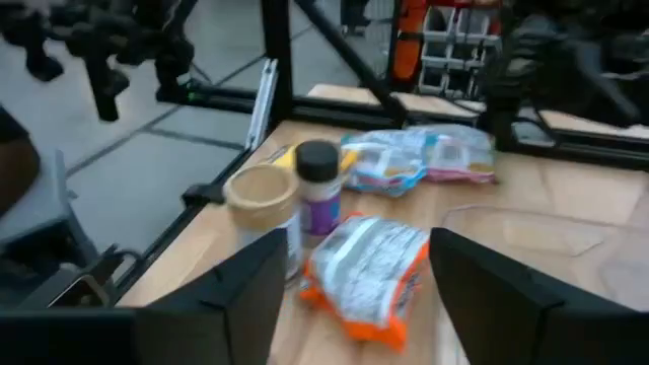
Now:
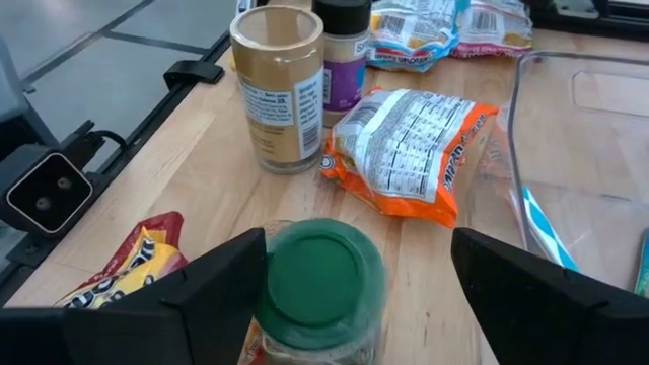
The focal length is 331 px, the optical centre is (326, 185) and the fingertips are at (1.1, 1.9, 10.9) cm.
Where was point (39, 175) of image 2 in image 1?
[67, 296]
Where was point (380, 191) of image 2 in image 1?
[342, 316]
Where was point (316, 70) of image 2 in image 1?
[292, 215]
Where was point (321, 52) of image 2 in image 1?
[298, 200]
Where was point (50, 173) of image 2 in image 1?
[75, 294]
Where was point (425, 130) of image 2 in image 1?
[384, 260]
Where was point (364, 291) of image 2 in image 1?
out of view
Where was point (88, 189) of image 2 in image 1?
[102, 303]
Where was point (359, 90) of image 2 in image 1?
[335, 219]
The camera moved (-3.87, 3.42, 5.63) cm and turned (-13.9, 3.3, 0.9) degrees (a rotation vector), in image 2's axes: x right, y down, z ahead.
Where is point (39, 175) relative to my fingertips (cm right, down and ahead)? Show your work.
In image 1: (67, 296)
Lens distortion: small
Corrected for the turn = (67, 296) rotated by (13.9, -3.3, -0.9) degrees = (51, 219)
Disparity in y = 219 - 175 = 44 px
Pixels from centre = 219 - 185 = 34 px
Depth = (focal length · move down - pixels from centre · move ahead) / disparity = (331 · 3.42 - 34 · 5.63) / 44 = (1132.02 - 191.42) / 44 = 940.6 / 44 = 21.4 cm
Right of the camera ≈ -18.9 cm
Down from the camera ≈ -0.6 cm
Offset = (right, down, depth) - fingertips = (-18.9, -0.6, 21.4) - (1.1, 1.9, 10.9) = (-20.0, -2.5, 10.5) cm
Between the fingers? no
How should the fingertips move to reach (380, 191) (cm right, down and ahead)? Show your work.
In image 1: (342, 316)
Lens distortion: small
Corrected for the turn = (342, 316) rotated by (13.9, -3.3, -0.9) degrees = (324, 229)
Disparity in x = 324 - 380 = -56 px
Pixels from centre = 324 - 326 = -2 px
Depth = (focal length · move right - pixels from centre · move ahead) / disparity = (331 · (-3.87) - (-2) · 5.63) / (-56) = (-1280.97 - (-11.26)) / (-56) = -1269.71 / (-56) = 22.7 cm
Right of the camera = (x - centre x) · depth / focal length = (380 - 326) · 22.7 / 331 = 3.7 cm
Down from the camera = (y - centre y) · depth / focal length = (191 - 185) · 22.7 / 331 = 0.4 cm
Offset = (right, down, depth) - fingertips = (3.7, 0.4, 22.7) - (1.1, 1.9, 10.9) = (2.6, -1.5, 11.8) cm
Between the fingers? no
